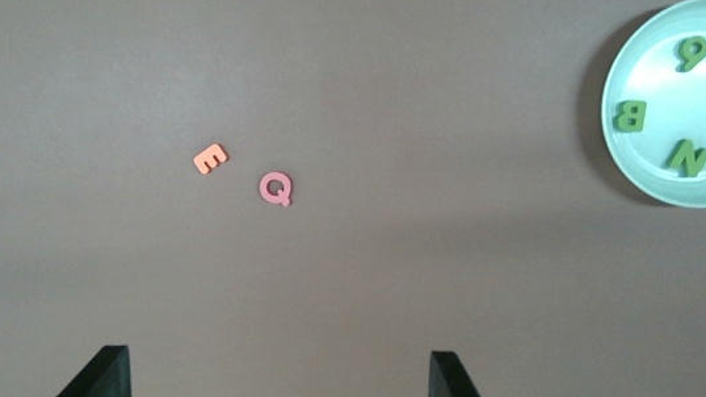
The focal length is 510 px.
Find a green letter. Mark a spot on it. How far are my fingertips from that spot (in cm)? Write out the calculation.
Where the fingertips would meet: at (280, 375), depth ≈ 16.4 cm
Green letter: at (689, 157), depth ≈ 49.2 cm
Ahead = object depth − fingertip depth = 49.2 − 16.4 = 32.8 cm
Right of the fingertips ≈ 37.9 cm
Down from the fingertips ≈ -8.8 cm
Distance = √(ahead² + right² + down²) = √(32.8² + 37.9² + (-8.8)²) = 50.9 cm
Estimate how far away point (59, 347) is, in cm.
58.2
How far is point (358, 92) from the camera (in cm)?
52.0
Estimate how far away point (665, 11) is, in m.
0.46
